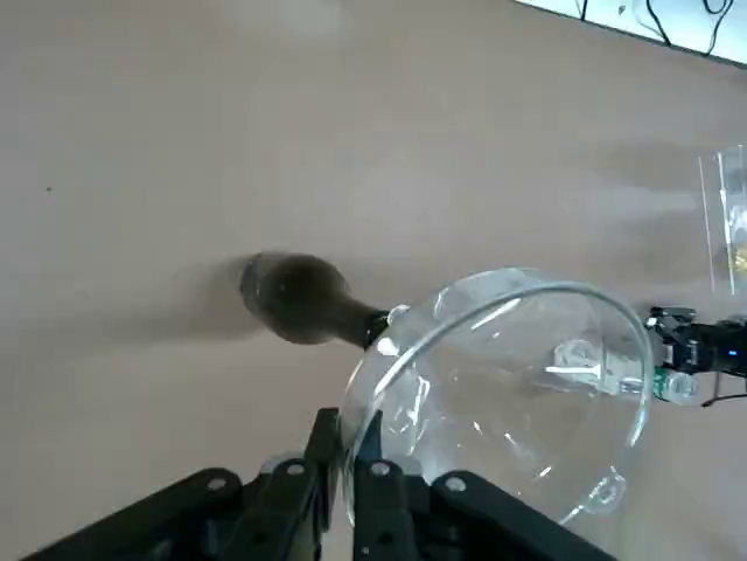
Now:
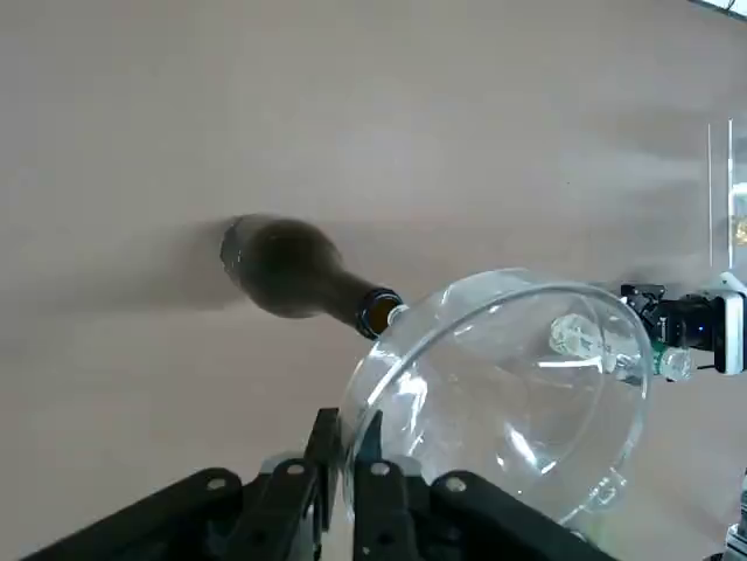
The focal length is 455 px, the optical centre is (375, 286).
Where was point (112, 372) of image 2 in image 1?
[138, 400]
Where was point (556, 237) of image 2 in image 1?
[556, 268]
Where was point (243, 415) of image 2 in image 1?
[259, 442]
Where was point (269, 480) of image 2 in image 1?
on the gripper
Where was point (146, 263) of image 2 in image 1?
[171, 298]
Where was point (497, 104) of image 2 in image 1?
[494, 146]
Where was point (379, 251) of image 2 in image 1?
[387, 284]
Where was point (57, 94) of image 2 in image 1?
[99, 149]
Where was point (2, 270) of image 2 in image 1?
[45, 305]
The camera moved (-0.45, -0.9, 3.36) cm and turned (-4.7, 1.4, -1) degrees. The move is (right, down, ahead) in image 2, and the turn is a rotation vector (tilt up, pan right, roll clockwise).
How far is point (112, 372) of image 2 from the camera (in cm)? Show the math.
Same point in image 1: (138, 400)
Lens distortion: small
With the camera's turn undone = (138, 400) rotated by (4.7, -1.4, 1) degrees = (126, 358)
Shift in x = 126 - 112 = 14 px
Pixels from centre = 126 - 375 = -249 px
Depth = (focal length * move right - pixels from centre * move ahead) / shift = (455 * (-0.45) - (-249) * 3.36) / 14 = (-204.75 - (-836.64)) / 14 = 631.89 / 14 = 45.1 cm
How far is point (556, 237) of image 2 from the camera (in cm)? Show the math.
Same point in image 1: (556, 268)
Lens distortion: small
With the camera's turn undone = (556, 268) rotated by (4.7, -1.4, 1) degrees = (545, 234)
Shift in x = 545 - 556 = -11 px
Pixels from centre = 545 - 375 = 170 px
Depth = (focal length * move right - pixels from centre * move ahead) / shift = (455 * (-0.45) - 170 * 3.36) / (-11) = (-204.75 - 571.2) / (-11) = -775.95 / (-11) = 70.5 cm
